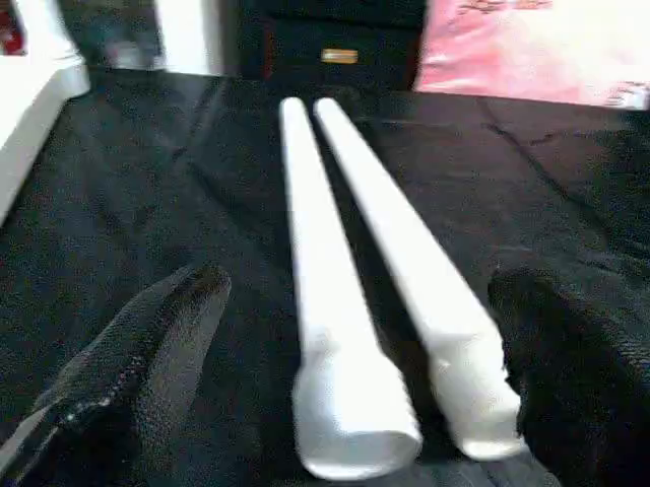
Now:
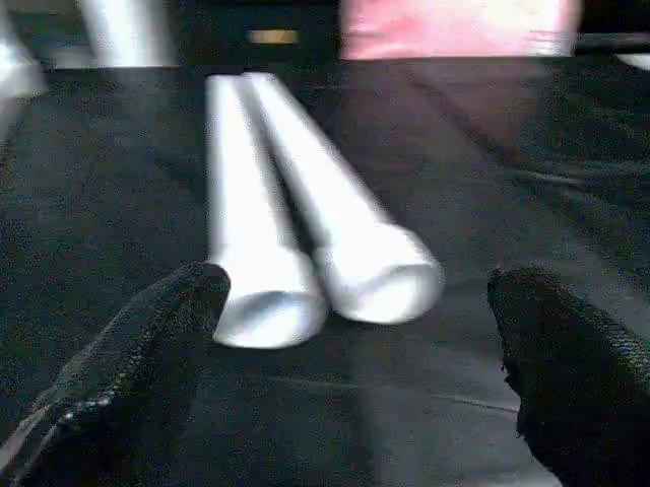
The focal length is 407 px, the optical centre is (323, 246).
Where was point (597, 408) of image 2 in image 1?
on the gripper
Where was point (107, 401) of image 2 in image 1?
on the gripper
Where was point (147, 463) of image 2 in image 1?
on the gripper
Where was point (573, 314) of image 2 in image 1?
on the gripper
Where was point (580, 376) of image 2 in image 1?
on the gripper
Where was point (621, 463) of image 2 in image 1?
on the gripper
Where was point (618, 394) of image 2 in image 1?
on the gripper
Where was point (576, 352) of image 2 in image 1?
on the gripper
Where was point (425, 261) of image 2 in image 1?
hidden
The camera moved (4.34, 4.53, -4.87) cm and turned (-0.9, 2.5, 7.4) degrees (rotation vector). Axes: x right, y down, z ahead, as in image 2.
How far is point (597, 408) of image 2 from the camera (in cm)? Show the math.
In image 1: it moves with the camera, so can't triangulate
Depth ≈ 6.4 cm
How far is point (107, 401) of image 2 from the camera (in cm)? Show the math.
In image 1: it moves with the camera, so can't triangulate
Depth ≈ 5.3 cm
